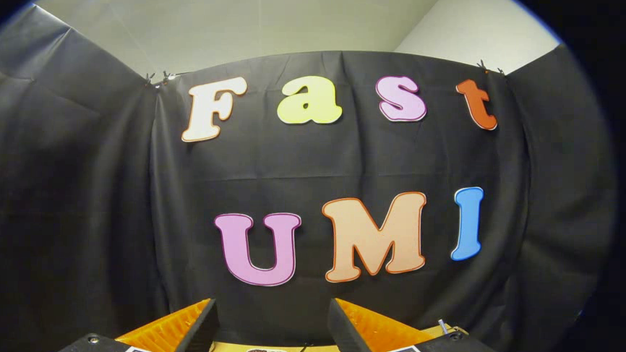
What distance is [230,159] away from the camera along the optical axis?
709 mm

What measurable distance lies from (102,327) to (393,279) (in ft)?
3.05

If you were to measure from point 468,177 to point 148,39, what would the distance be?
239.7 cm

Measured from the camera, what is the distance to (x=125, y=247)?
0.53m

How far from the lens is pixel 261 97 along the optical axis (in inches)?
29.46

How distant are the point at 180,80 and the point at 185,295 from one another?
102.0 cm

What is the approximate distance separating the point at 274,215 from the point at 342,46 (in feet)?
6.76

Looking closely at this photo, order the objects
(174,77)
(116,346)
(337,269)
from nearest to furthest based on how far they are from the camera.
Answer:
(116,346)
(337,269)
(174,77)

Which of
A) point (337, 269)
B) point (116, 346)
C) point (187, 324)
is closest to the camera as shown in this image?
point (116, 346)

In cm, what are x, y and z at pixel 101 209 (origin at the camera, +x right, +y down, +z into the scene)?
(-60.8, 9.4, 45.7)

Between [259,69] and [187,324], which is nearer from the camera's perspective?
[187,324]

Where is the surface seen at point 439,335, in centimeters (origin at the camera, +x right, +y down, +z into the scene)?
(51.2, 62.5, 56.1)

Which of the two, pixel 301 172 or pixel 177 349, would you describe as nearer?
pixel 177 349

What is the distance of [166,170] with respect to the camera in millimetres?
740

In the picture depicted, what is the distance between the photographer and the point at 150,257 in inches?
25.88

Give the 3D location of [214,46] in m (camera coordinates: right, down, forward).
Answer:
(-0.808, -1.363, 1.649)

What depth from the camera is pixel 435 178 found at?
0.69 meters

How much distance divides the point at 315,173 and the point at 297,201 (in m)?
0.11

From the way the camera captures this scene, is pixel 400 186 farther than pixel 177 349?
Yes

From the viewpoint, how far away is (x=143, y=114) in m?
0.71

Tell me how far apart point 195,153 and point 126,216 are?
353 millimetres

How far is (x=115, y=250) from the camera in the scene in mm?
480

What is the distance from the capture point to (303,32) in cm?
172.3
